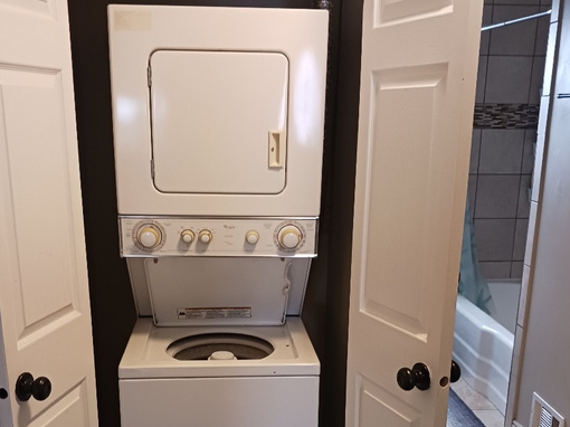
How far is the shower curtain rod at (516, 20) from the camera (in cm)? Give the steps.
Edge pixels: (480, 30), (551, 11)
Real span ≈ 39.8 cm
Apparent span = √((551 - 480)² + (30 - 11)²) = 73 px
Focal length ≈ 650 px
Depth = focal length × real span / apparent span = 650 × 39.8 / 73 = 354.4 cm
